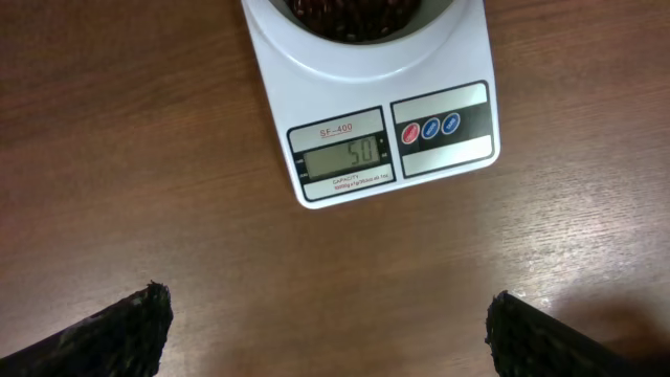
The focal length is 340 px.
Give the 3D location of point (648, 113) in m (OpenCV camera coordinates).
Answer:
(0.241, -0.058, 0.259)

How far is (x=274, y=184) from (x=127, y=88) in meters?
0.13

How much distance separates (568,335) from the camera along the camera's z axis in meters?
0.07

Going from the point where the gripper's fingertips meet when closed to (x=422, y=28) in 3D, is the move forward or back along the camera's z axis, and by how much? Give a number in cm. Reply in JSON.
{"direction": "forward", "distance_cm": 6.9}

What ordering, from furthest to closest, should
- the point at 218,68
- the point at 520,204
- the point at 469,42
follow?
the point at 520,204 → the point at 218,68 → the point at 469,42

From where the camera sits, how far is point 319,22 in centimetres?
19.9

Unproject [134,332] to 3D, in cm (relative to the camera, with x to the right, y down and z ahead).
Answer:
(-4.7, 3.3, 7.8)

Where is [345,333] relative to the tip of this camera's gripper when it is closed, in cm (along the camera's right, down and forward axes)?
(1.0, 9.0, 19.4)

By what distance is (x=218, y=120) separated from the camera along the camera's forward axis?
254 mm

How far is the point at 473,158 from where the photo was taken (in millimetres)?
247

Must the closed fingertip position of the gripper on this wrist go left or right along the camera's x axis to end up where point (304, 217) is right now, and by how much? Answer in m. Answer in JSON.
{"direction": "left", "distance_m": 0.024}

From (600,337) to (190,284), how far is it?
356mm

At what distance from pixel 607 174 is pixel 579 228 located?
4.8cm

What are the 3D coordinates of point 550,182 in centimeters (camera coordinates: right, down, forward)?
(17.0, -0.5, 26.8)

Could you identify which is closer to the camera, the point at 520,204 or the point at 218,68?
the point at 218,68

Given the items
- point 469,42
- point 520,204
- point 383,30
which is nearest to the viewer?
point 383,30

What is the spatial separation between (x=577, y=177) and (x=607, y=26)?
0.11m

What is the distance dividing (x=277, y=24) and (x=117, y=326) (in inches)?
7.32

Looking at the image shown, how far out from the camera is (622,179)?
269 millimetres

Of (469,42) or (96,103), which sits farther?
(96,103)

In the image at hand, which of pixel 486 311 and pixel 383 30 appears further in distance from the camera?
pixel 486 311

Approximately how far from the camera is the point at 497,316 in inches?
3.75

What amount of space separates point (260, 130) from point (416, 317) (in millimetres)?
201

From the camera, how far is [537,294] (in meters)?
0.29

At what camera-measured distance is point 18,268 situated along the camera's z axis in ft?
0.90

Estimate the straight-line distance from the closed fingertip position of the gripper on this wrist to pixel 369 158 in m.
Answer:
0.16

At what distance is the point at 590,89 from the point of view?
0.26 m
